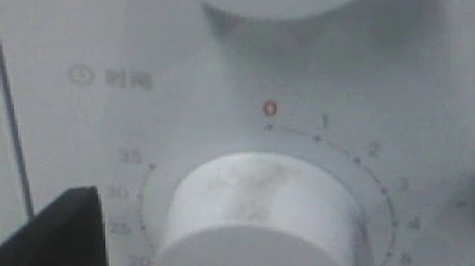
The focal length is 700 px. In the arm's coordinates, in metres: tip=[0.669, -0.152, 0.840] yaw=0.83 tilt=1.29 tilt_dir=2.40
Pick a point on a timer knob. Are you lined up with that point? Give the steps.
Timer knob: at (258, 254)
Where the gripper would land if lowered straight down: (285, 225)
Gap right in the image ≈ -0.005 m
Gap up in the image ≈ -0.007 m
Image right, in the arm's axes = (cos(yaw), sin(yaw)) = (cos(0.83), sin(0.83)) = (0.675, 0.738)
Image up, in the arm's axes = (-sin(yaw), cos(yaw)) = (-0.738, 0.675)
Move = gap right * image right + gap up * image up = -0.005 * (0.675, 0.738) + (-0.007) * (-0.738, 0.675) = (0.002, -0.008) m
New position = tip + move = (0.669, -0.152) + (0.002, -0.008) = (0.671, -0.160) m
Length of the move = sqrt(0.002^2 + (-0.008)^2) = 0.008 m
Lined up (within 0.02 m)? 0.008 < 0.02, so yes
